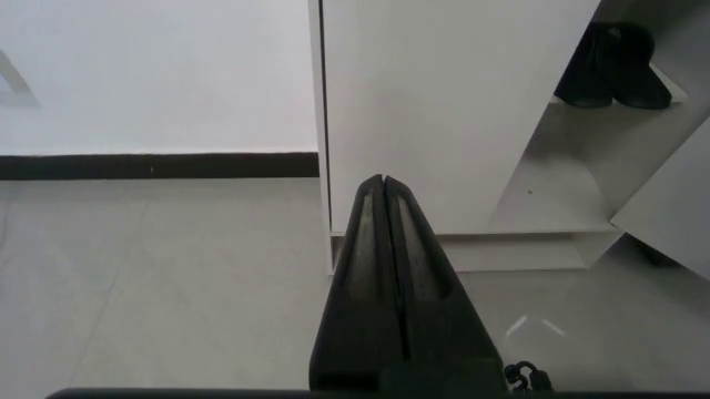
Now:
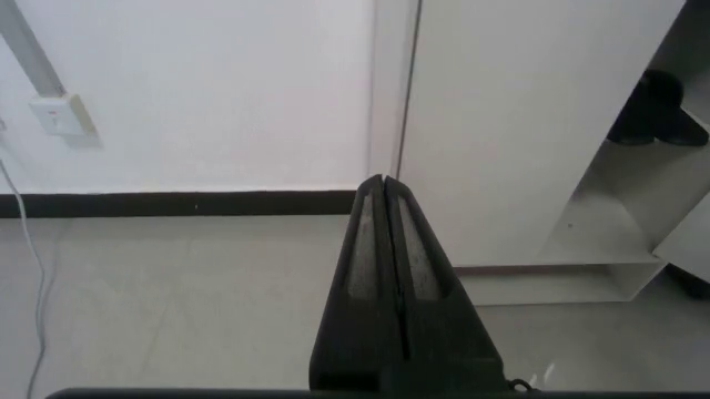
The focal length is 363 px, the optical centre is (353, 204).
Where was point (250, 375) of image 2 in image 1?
[196, 340]
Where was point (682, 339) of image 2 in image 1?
[637, 306]
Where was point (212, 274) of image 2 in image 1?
[164, 239]
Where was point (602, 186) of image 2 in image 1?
[568, 149]
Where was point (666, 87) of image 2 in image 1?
[635, 40]
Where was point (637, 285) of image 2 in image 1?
[597, 252]
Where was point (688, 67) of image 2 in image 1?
[662, 17]
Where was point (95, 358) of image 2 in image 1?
[42, 324]
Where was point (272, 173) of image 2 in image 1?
[223, 135]
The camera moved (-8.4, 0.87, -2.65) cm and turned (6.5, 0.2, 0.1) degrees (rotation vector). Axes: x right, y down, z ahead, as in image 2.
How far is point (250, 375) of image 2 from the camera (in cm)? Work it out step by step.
Same point in image 1: (196, 340)
Lens distortion: small
Corrected for the turn = (196, 340) rotated by (-6.5, -0.2, -0.1) degrees = (187, 390)
Shift in x = 187 − 250 = -63 px
Pixels from centre = 187 − 353 = -166 px
Depth = (focal length × move right − pixels from centre × move ahead) ÷ shift = (363 × (-8.4) − (-166) × (-2.65)) ÷ (-63) = (-3049.2 − 439.9) ÷ (-63) = -3489.1 ÷ (-63) = 55.4 cm
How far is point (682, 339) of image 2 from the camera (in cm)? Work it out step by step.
Same point in image 1: (637, 306)
Lens distortion: small
Corrected for the turn = (637, 306) rotated by (-6.5, -0.2, -0.1) degrees = (646, 351)
Shift in x = 646 − 682 = -36 px
Pixels from centre = 646 − 353 = 293 px
Depth = (focal length × move right − pixels from centre × move ahead) ÷ shift = (363 × (-8.4) − 293 × (-2.65)) ÷ (-36) = (-3049.2 − (-776.45)) ÷ (-36) = -2272.75 ÷ (-36) = 63.1 cm
